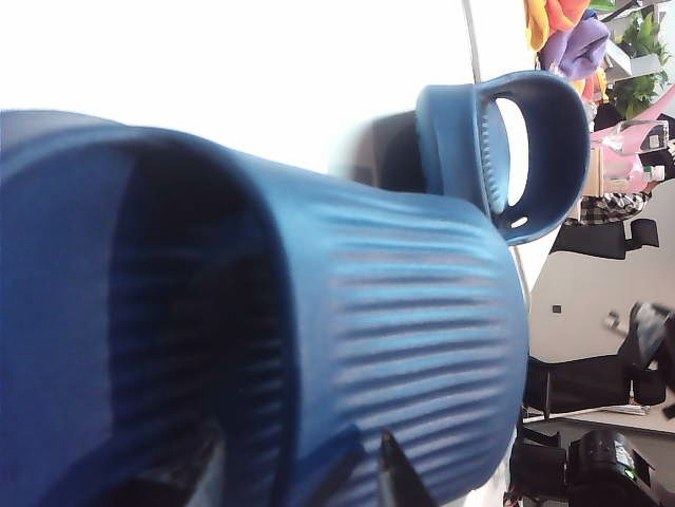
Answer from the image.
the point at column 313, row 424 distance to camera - 88 mm
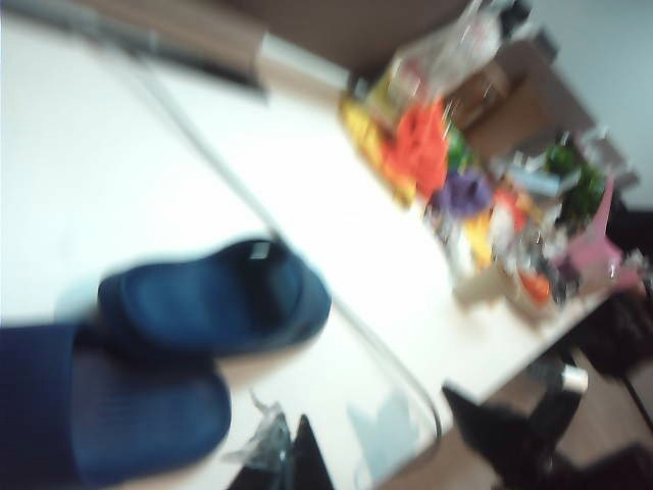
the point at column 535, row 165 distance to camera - 1413 mm
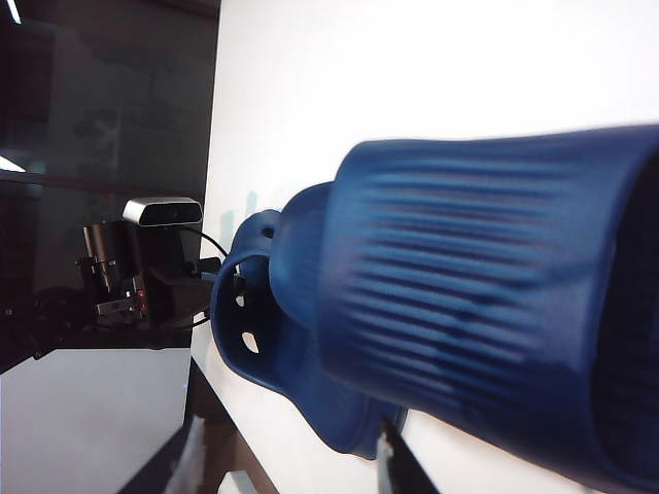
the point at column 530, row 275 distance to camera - 131 mm
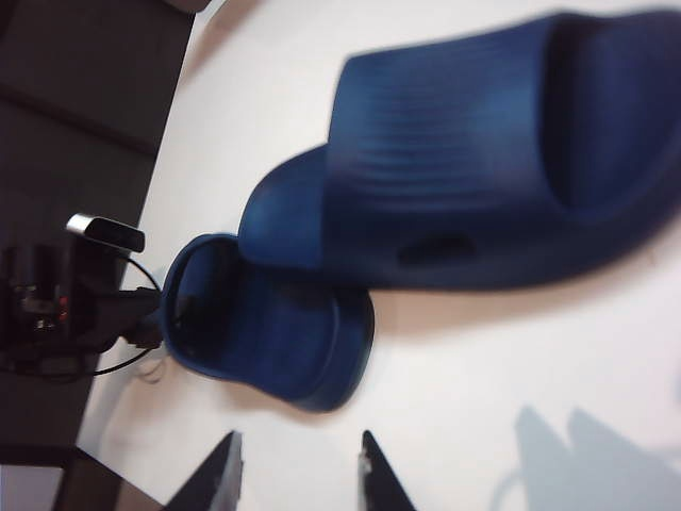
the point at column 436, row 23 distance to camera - 339 mm
